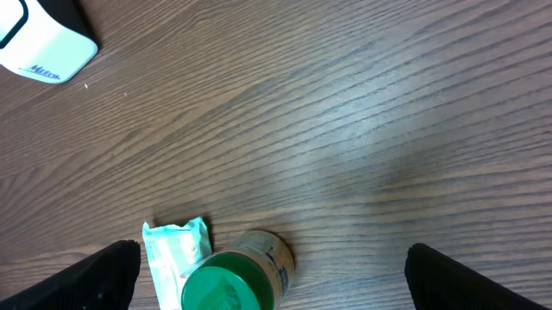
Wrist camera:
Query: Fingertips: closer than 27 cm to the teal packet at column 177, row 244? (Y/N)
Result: Y.
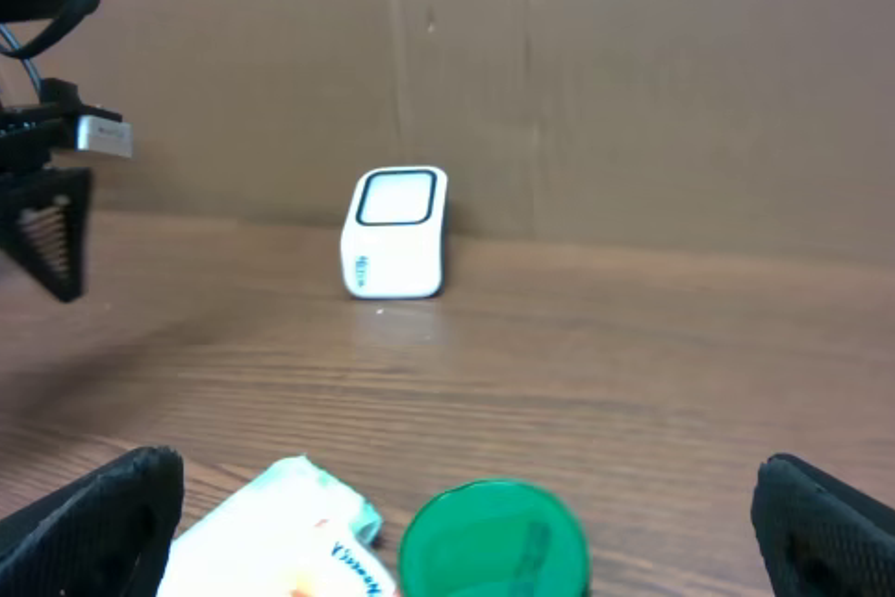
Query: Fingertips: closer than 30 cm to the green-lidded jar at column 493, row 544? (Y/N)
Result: Y.
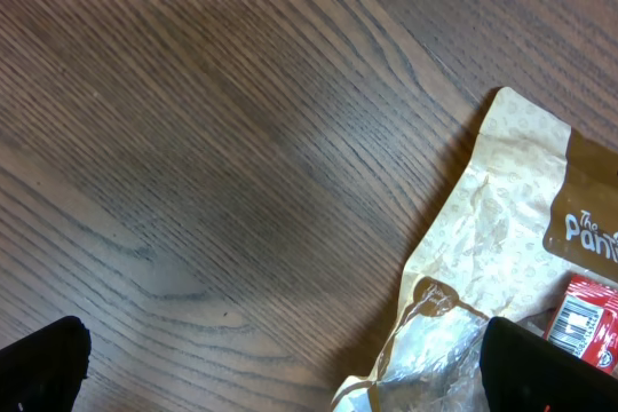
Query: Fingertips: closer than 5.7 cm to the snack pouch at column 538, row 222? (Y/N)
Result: N.
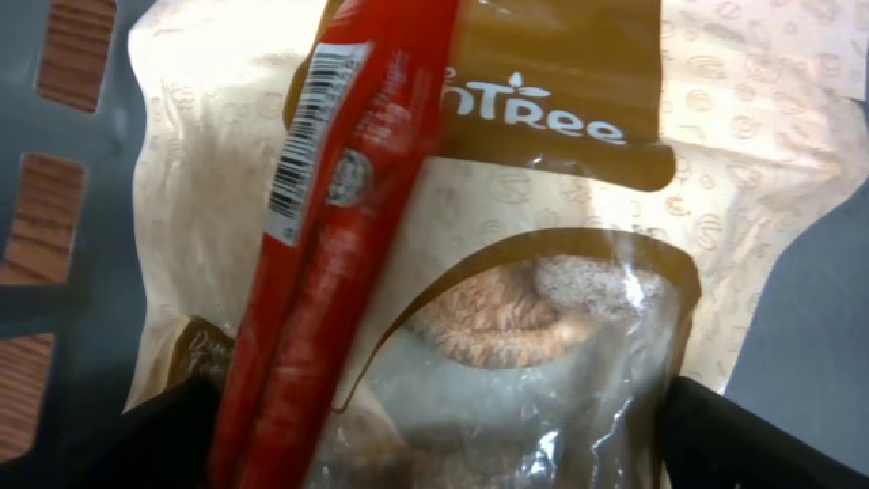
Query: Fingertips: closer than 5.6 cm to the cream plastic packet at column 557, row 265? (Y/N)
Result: Y.
